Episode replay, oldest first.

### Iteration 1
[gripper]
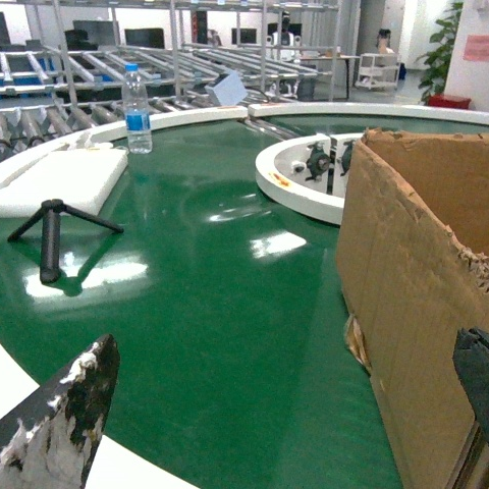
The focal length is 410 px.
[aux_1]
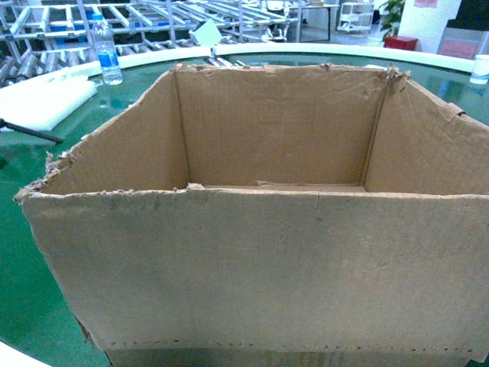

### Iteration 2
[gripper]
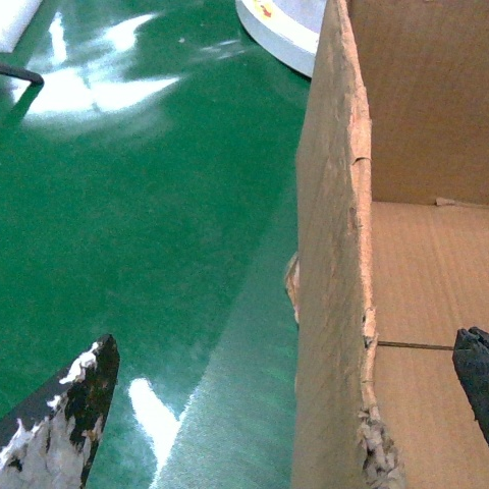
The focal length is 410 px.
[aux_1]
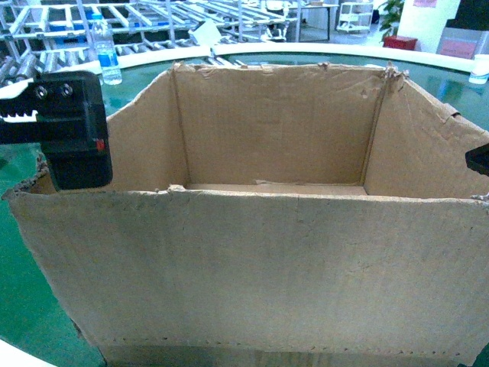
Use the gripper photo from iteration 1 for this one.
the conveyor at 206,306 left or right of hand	left
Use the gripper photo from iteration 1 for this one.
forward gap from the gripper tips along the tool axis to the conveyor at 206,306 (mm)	323
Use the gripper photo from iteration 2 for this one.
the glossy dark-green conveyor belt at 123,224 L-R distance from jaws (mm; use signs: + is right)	-129
